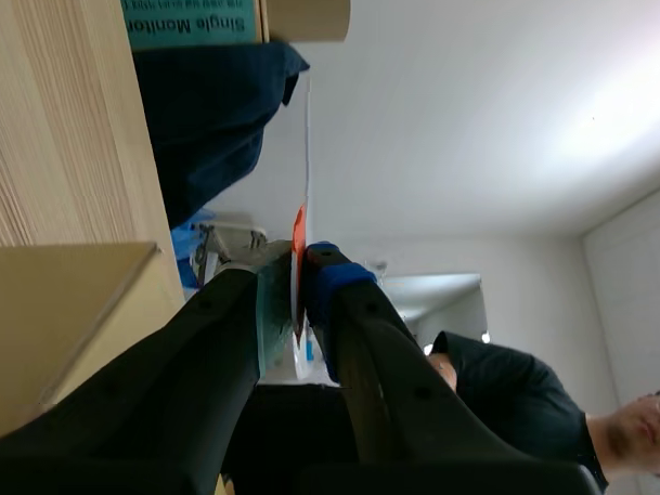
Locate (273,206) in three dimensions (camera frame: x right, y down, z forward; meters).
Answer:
(-0.264, -0.193, 2.008)

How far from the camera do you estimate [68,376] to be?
0.379 ft

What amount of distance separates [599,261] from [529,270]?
0.37 metres

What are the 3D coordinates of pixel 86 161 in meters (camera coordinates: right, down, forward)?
(-0.173, -0.061, 0.302)

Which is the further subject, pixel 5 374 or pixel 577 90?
pixel 577 90

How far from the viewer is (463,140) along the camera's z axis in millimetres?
1490

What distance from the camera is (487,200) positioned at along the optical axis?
77.13 inches

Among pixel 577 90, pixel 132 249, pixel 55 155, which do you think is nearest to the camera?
pixel 132 249

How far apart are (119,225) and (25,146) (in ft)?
0.37

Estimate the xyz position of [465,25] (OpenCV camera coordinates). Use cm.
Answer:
(33.1, -54.3, 101.6)

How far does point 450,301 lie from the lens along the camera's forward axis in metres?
2.81

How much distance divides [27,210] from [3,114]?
53mm

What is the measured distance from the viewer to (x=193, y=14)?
0.43 meters

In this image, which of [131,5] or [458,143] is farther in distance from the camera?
[458,143]

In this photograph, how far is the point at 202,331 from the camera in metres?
0.08

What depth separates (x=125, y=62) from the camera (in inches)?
14.35

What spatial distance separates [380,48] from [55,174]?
0.99 m

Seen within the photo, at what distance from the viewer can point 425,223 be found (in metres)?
2.22

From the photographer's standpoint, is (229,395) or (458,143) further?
(458,143)

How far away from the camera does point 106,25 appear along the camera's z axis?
13.20 inches

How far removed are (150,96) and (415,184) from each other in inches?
58.67

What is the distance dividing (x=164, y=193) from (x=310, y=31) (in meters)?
0.27

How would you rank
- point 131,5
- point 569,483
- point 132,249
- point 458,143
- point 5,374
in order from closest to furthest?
point 569,483, point 5,374, point 132,249, point 131,5, point 458,143
